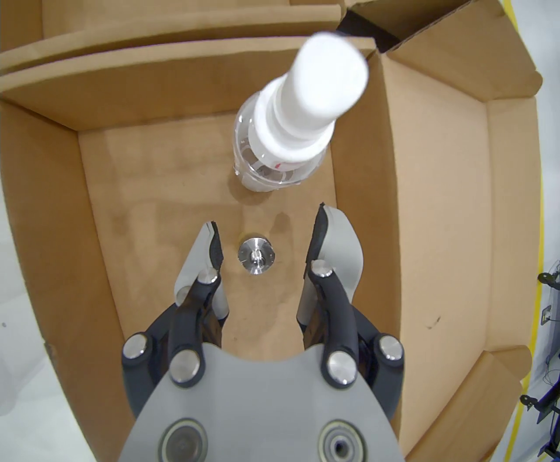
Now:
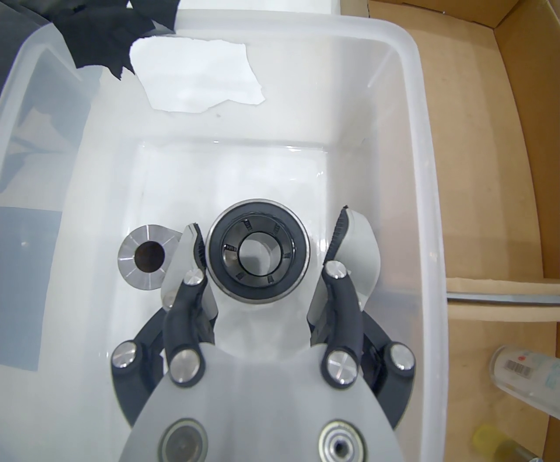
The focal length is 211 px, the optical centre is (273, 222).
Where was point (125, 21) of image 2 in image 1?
out of view
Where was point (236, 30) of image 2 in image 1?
out of view
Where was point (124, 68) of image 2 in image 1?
out of view
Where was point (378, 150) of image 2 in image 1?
out of view
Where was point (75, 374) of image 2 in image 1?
out of view
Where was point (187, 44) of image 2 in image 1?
out of view
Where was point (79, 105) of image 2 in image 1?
out of view
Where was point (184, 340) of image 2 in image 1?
on the gripper
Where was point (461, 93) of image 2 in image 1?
out of view
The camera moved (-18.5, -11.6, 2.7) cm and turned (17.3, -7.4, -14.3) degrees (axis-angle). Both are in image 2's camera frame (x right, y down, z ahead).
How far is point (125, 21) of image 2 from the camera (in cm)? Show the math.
Match in image 1: out of view, so can't triangulate
Estimated depth ≈ 9.2 cm
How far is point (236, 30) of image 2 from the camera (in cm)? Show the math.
Match in image 1: out of view, so can't triangulate
Estimated depth ≈ 9.7 cm
